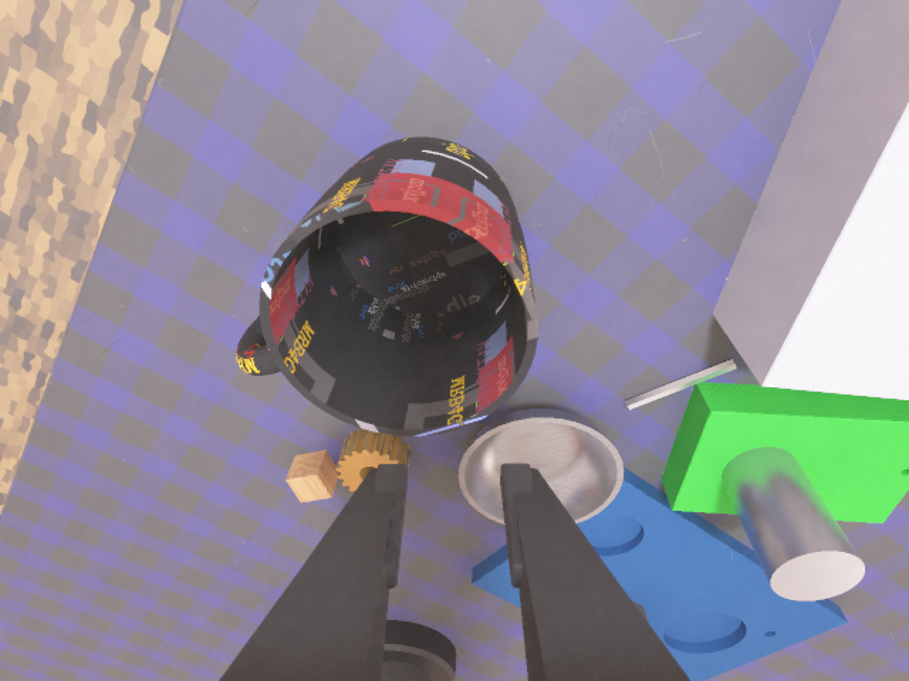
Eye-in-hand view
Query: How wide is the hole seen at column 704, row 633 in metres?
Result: 0.053 m
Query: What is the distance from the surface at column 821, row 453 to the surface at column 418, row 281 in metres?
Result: 0.202 m
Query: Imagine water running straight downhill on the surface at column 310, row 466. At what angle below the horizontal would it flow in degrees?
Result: 90°
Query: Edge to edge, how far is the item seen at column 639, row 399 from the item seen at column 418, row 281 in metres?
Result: 0.090 m
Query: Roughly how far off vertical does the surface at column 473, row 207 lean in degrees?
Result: 0°
